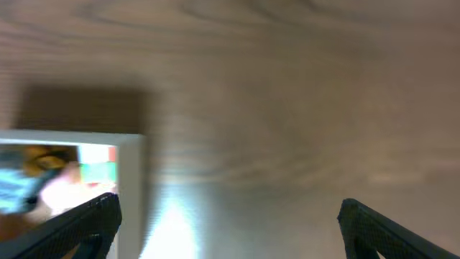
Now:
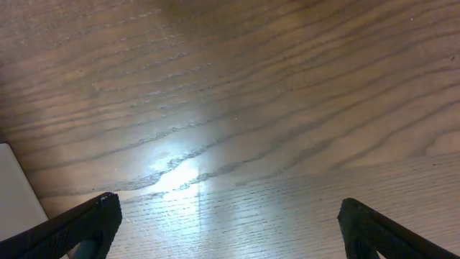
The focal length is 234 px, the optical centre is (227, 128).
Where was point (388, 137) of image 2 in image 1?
[344, 169]
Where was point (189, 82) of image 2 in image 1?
[251, 122]
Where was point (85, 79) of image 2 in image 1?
[200, 110]
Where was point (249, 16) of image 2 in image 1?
[285, 98]
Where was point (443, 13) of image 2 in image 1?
[366, 114]
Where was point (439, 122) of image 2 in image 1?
[368, 165]
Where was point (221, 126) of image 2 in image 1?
[261, 148]
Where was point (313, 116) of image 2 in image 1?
[308, 151]
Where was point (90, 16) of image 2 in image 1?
[213, 83]
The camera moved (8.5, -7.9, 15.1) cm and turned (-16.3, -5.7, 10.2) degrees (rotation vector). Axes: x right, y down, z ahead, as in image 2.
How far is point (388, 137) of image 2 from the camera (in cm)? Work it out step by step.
Match in image 1: (344, 169)
Lens distortion: small
Without the rotation = (344, 169) rotated by (16.3, 5.7, -10.2) degrees = (375, 78)
Parallax in y = 78 - 137 = -59 px
Pixels from centre = 78 - 128 = -50 px
Depth = (focal length * move down - pixels from centre * move ahead) / parallax = (234 * (-7.9) - (-50) * 15.1) / (-59) = (-1848.6 - (-755)) / (-59) = -1093.6 / (-59) = 18.5 cm
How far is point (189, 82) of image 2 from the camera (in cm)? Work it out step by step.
Match in image 1: (251, 122)
Lens distortion: small
Without the rotation = (251, 122) rotated by (16.3, 5.7, -10.2) degrees = (269, 46)
Parallax in x = 269 - 189 = 80 px
Pixels from centre = 269 - 227 = 42 px
Depth = (focal length * move right - pixels from centre * move ahead) / parallax = (234 * 8.5 - 42 * 15.1) / 80 = (1989 - 634.2) / 80 = 1354.8 / 80 = 16.9 cm
